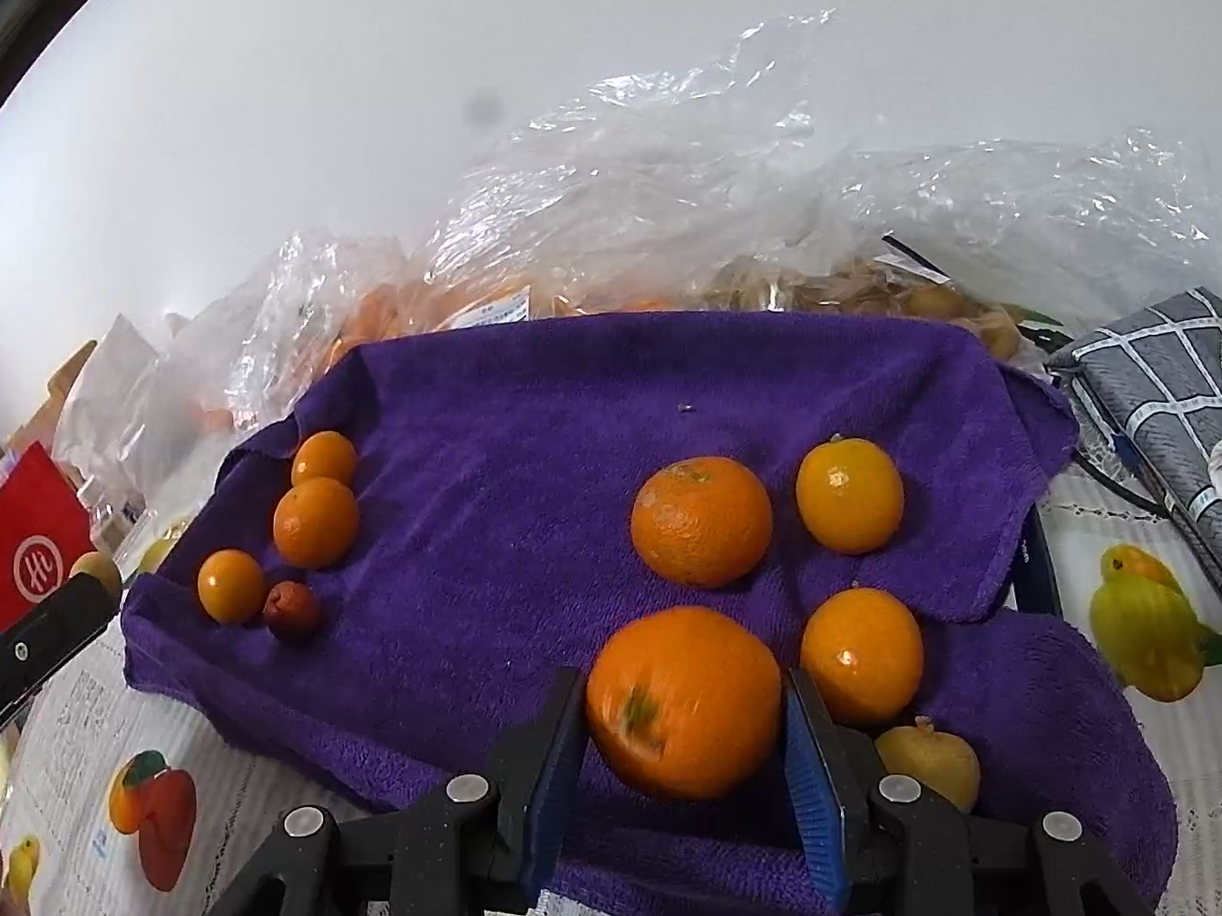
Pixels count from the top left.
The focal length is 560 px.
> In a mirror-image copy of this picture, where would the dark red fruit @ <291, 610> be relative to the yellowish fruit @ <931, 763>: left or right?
Right
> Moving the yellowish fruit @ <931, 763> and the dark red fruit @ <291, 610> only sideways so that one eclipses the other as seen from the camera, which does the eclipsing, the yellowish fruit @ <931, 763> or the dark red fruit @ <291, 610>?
The yellowish fruit
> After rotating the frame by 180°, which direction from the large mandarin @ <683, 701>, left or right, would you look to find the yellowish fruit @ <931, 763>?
Left
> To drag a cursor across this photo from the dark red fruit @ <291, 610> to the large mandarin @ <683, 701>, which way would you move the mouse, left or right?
Right
